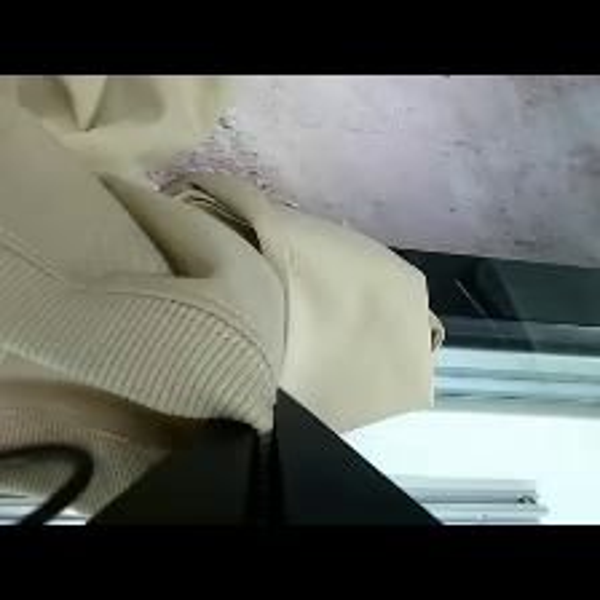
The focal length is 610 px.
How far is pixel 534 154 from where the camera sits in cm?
33.9

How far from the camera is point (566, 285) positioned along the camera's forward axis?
386mm

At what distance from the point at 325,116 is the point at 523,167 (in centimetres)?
11.8

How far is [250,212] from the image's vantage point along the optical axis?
0.955ft

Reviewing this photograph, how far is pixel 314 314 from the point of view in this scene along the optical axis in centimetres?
32.8

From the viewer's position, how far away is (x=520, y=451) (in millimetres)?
447

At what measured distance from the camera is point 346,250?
319mm

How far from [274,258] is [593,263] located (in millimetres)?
218

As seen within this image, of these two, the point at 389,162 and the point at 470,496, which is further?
the point at 470,496

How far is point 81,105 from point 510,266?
261 millimetres

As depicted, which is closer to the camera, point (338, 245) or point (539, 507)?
point (338, 245)

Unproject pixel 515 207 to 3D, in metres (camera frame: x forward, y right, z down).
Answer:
(0.354, 0.147, -0.072)

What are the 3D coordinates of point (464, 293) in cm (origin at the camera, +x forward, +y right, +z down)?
(38.1, 12.7, -2.4)

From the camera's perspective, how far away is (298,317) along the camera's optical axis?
1.052ft

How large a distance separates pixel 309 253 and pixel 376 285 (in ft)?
0.169

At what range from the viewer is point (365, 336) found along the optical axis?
0.352m

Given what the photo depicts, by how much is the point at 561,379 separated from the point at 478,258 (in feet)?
0.397

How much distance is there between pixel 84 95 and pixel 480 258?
24.0 centimetres

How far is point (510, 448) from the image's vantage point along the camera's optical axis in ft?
1.460

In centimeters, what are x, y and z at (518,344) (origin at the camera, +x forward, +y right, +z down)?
(40.5, 17.0, 0.8)

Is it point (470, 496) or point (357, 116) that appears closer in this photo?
point (357, 116)
